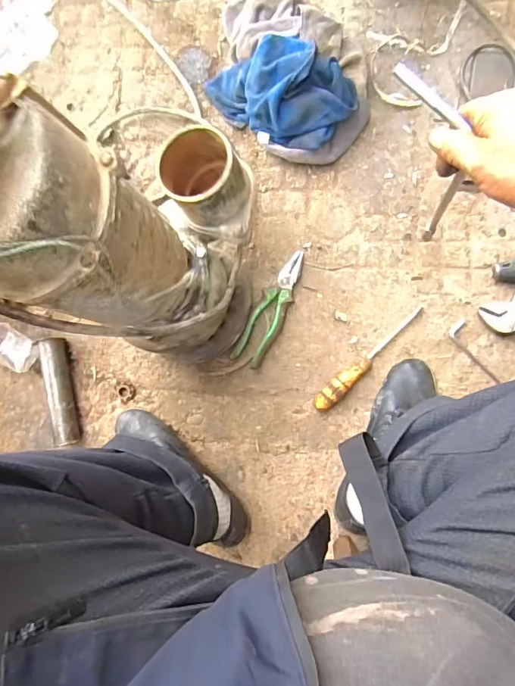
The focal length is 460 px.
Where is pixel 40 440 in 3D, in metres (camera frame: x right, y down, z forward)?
(-0.366, 0.164, 0.773)

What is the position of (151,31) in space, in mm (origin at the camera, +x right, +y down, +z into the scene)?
(-182, -533, 782)

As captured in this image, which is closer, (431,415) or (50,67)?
(431,415)

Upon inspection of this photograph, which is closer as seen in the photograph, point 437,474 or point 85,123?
point 437,474

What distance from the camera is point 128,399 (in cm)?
75.6

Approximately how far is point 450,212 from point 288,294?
27.8 cm

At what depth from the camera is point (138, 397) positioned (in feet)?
2.491

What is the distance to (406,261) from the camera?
0.711 metres

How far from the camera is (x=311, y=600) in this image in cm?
29.5

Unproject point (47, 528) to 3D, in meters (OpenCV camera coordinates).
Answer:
(-0.163, 0.144, 0.355)

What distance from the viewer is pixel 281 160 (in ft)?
2.449

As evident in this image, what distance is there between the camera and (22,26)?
31.68 inches

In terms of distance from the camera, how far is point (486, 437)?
0.409 metres

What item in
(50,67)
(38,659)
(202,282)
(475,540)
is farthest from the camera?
(50,67)

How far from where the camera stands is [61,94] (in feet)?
2.612

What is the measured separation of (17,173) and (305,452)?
547mm

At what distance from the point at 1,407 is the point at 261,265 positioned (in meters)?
0.512

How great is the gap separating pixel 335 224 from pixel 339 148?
0.119 meters

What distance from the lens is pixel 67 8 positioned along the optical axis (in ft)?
2.619

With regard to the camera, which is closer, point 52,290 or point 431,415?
point 52,290

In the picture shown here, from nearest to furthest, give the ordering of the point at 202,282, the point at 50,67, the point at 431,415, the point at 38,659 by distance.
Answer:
the point at 38,659 → the point at 431,415 → the point at 202,282 → the point at 50,67

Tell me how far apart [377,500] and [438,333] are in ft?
1.131

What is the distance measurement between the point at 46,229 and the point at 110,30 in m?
0.659
